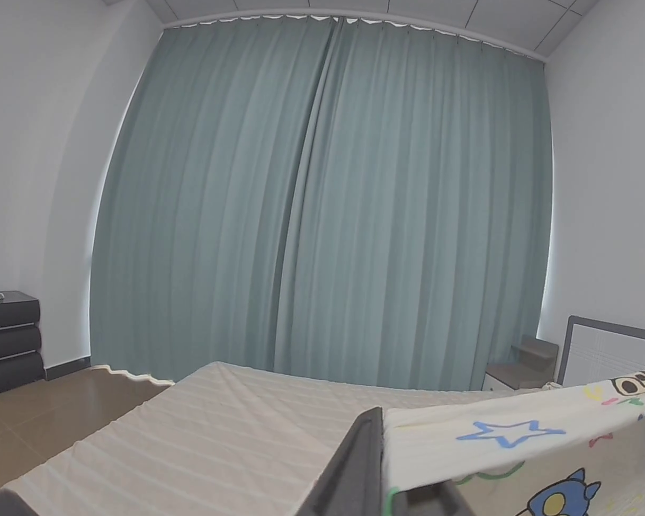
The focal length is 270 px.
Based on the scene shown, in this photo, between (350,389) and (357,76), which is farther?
(357,76)

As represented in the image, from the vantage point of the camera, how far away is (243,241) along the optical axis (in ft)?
5.573

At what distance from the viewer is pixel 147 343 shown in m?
1.806

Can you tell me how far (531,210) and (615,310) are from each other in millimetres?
884

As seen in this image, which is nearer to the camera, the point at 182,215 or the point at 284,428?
the point at 284,428

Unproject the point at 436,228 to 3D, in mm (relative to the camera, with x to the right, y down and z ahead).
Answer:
(676, -184, 1545)

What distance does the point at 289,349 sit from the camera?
1607 millimetres

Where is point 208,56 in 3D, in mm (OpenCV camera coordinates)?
(-977, -1591, 1904)

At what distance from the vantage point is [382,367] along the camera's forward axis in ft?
4.977

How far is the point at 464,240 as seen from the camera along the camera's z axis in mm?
1517

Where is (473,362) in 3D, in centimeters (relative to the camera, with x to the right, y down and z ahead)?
(91.6, 65.2, 145.0)

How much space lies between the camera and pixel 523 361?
1439 mm

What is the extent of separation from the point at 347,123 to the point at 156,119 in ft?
4.913

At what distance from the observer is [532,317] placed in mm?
1468

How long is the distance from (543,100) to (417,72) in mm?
1037

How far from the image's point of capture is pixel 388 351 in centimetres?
152.0

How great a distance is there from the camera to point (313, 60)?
1.750 meters

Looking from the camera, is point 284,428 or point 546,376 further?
point 546,376

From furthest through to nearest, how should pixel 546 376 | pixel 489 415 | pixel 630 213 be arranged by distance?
1. pixel 546 376
2. pixel 630 213
3. pixel 489 415

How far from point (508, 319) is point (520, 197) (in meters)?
0.835

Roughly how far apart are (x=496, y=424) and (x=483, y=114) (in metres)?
2.110

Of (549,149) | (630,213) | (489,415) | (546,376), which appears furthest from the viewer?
(549,149)

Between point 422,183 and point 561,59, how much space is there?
5.272 feet
